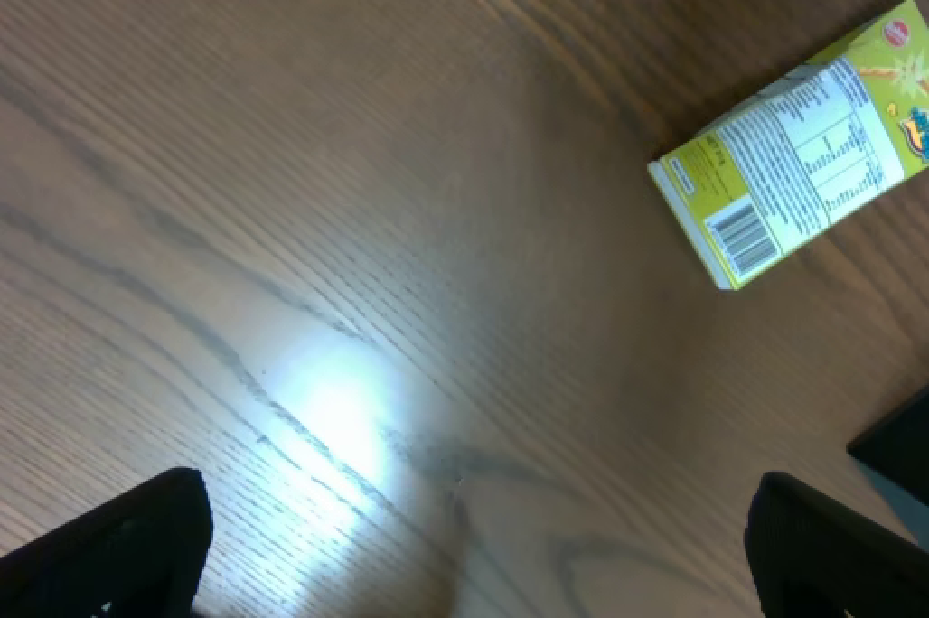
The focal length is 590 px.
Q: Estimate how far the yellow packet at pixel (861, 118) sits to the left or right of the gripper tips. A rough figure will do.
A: right: 8 inches
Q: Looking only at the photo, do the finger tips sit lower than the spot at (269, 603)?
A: nope
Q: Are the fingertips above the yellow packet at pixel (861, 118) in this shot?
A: nope
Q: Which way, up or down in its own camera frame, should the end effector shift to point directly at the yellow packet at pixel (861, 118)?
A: up
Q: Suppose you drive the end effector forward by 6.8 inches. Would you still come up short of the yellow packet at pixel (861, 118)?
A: yep
